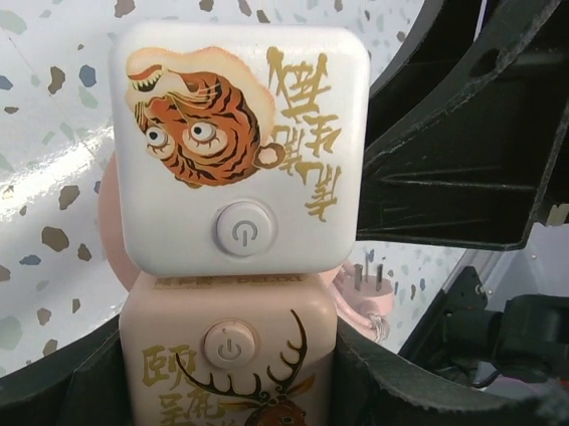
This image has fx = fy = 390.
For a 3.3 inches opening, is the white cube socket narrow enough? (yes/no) Yes
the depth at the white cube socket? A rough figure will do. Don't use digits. Three inches
